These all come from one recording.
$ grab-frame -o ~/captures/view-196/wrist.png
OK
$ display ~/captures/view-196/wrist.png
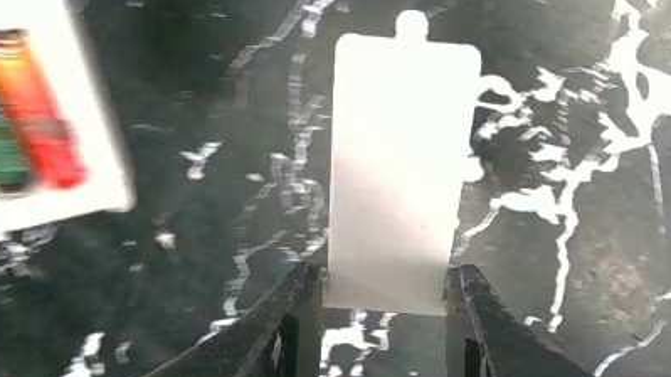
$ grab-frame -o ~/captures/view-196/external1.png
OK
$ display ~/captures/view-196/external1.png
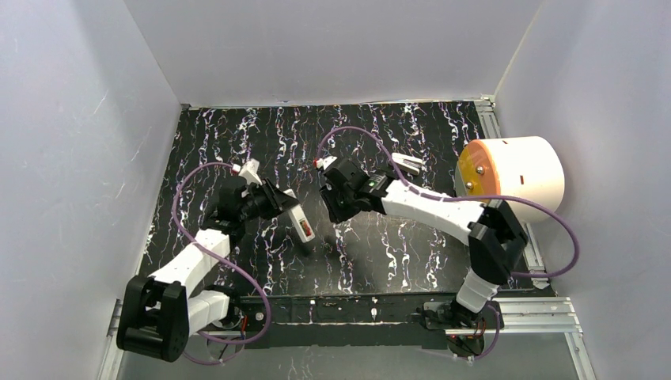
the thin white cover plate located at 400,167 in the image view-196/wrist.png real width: 2.5 centimetres
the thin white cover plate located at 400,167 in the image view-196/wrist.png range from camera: 12.9 centimetres
